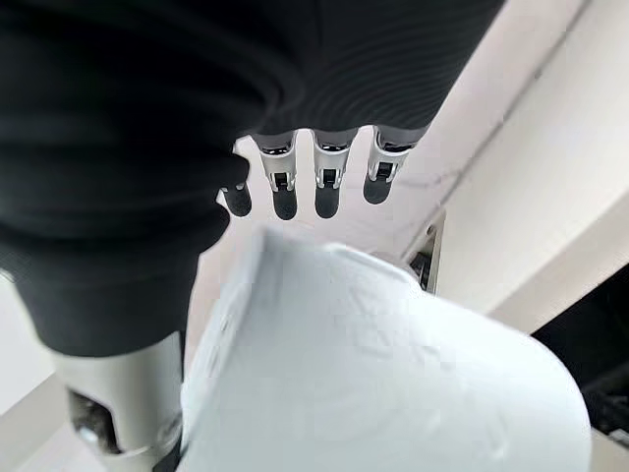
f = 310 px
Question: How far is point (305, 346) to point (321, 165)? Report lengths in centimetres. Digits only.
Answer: 8.9

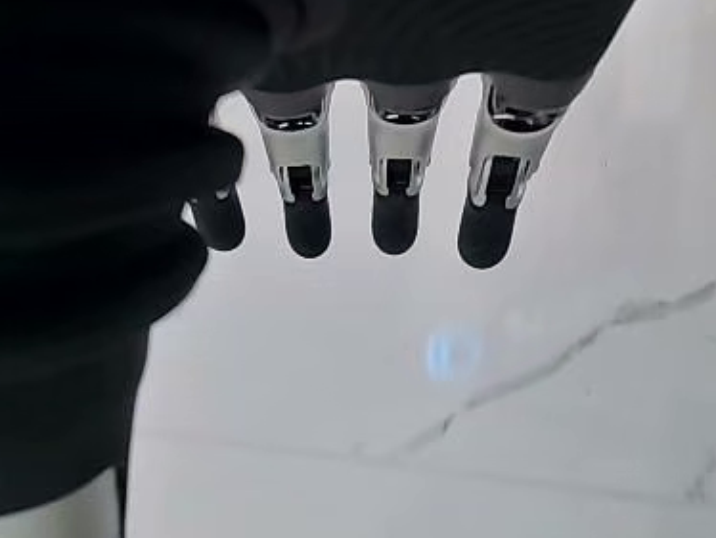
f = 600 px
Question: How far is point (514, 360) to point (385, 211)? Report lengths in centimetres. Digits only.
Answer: 39.7

